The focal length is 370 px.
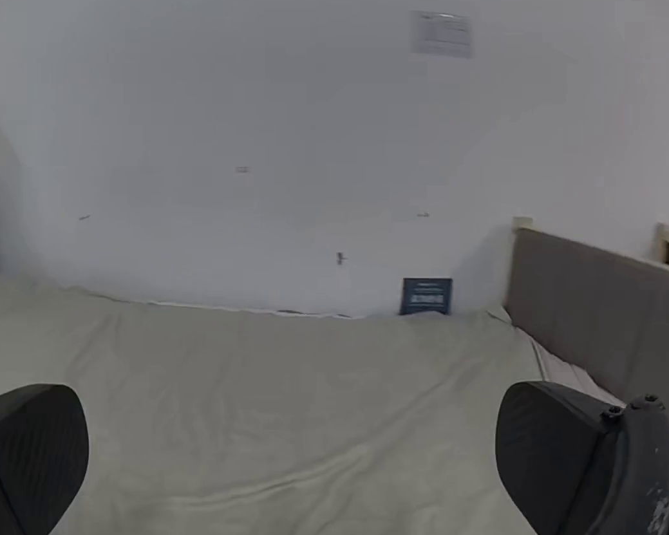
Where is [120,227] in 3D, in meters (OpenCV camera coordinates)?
(-0.780, -0.126, 1.176)

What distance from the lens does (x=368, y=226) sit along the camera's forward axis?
3.924 feet

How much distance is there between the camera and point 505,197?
1184mm

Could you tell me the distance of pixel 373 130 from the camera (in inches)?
44.25

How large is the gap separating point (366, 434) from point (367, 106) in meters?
0.954

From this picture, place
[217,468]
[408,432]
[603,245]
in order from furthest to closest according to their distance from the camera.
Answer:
[603,245] → [408,432] → [217,468]

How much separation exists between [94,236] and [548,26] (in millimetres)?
1923

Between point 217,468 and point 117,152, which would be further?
point 117,152

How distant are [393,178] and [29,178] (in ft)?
4.765

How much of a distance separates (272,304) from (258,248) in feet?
0.656

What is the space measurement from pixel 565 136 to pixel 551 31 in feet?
1.336

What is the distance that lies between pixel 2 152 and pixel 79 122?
1.598 ft

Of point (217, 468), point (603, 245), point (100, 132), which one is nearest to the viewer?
point (217, 468)

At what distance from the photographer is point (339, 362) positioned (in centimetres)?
85.9

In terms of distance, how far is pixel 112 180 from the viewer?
1137 millimetres

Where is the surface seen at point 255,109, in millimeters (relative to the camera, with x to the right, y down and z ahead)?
(-256, -516, 1097)

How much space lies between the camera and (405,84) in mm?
1089

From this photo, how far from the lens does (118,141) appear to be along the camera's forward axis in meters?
1.105

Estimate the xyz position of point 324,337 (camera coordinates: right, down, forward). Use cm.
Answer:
(-2.6, 19.3, 100.4)

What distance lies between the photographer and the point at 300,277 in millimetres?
1228

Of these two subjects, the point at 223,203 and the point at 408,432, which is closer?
the point at 408,432

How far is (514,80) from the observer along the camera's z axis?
1088 mm
